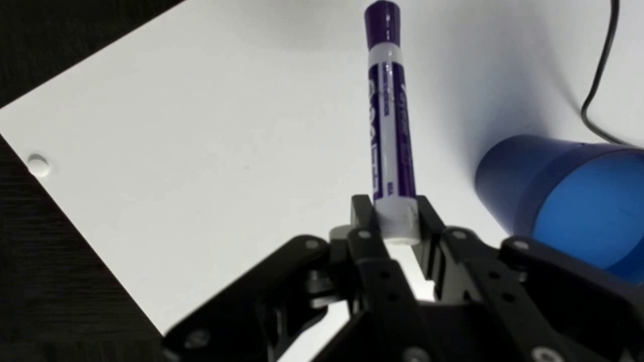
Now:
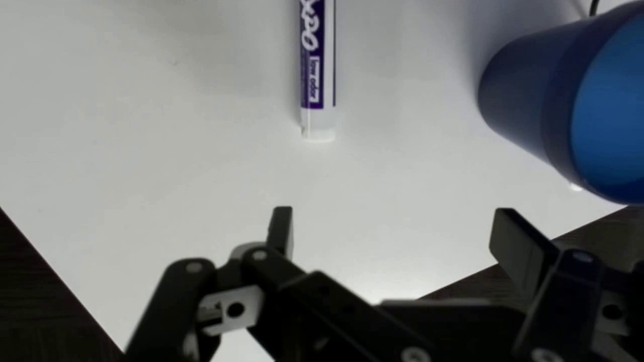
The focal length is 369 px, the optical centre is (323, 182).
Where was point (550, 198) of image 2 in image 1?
hidden
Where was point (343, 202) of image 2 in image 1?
hidden
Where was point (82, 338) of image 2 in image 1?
[137, 350]
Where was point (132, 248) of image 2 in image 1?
hidden
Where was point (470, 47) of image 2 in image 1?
[469, 142]
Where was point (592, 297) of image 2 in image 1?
on the gripper
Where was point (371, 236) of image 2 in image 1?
hidden
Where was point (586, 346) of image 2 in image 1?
on the gripper
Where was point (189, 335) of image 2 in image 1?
on the gripper
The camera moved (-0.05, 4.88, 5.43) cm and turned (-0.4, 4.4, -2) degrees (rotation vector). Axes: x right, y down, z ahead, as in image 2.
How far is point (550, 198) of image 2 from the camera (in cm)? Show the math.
Match in image 1: hidden, so can't triangulate
Estimated depth ~ 23.9 cm
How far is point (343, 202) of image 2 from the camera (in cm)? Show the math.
Match in image 1: hidden, so can't triangulate
Estimated depth ~ 22.6 cm
